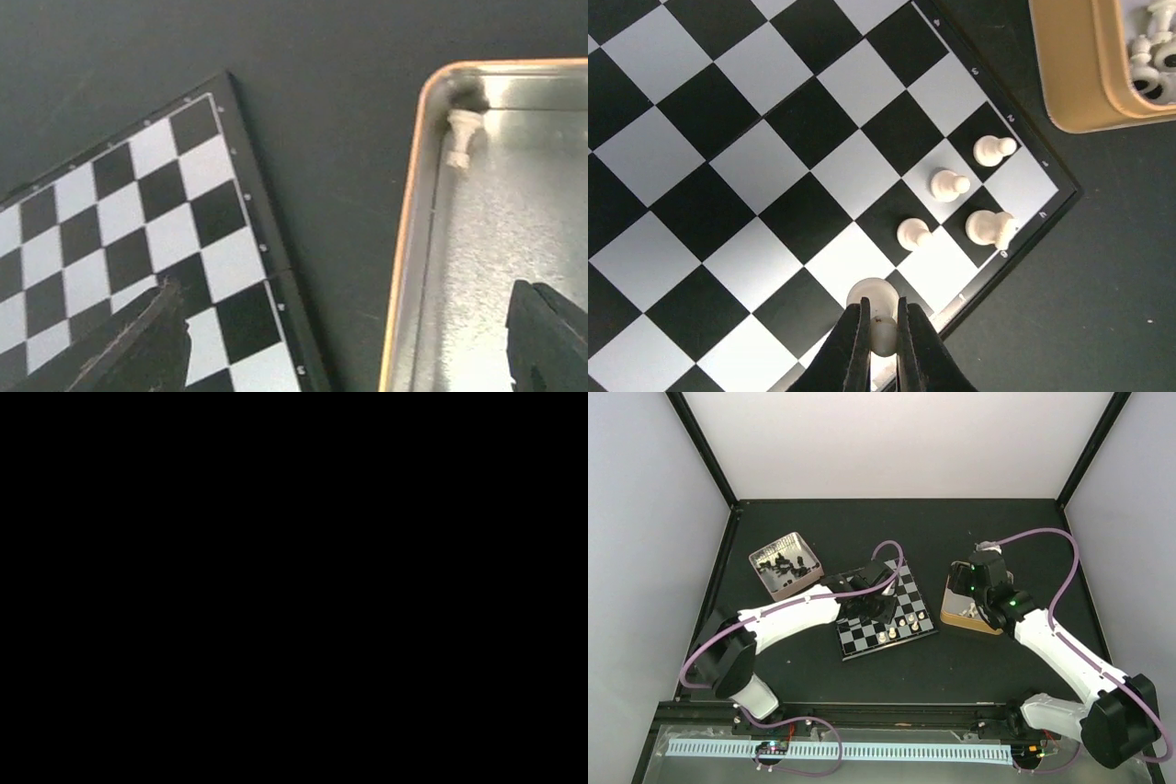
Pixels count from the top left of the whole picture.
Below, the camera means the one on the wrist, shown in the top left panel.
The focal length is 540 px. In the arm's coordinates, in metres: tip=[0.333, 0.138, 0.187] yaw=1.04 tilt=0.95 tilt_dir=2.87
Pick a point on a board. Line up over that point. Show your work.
Board: pixel (102, 236)
Going straight down, the gripper lands at: (474, 359)
Gap right in the picture ≈ -0.214 m
Gap up in the picture ≈ 0.073 m
Picture right, in the arm's axes = (cos(yaw), sin(yaw)) = (cos(1.04), sin(1.04)) = (0.506, 0.862)
Picture up, in the arm's axes = (-sin(yaw), cos(yaw)) = (-0.862, 0.506)
Move = gap right × picture right + gap up × picture up = -0.214 × (0.506, 0.862) + 0.073 × (-0.862, 0.506) = (-0.171, -0.148) m
Goal = tip + move = (0.333, 0.138) + (-0.171, -0.148) = (0.162, -0.010) m
Distance to move = √((-0.171)² + (-0.148)²) = 0.226 m
Already lined up (within 0.02 m)? 0.226 ≥ 0.02, so no
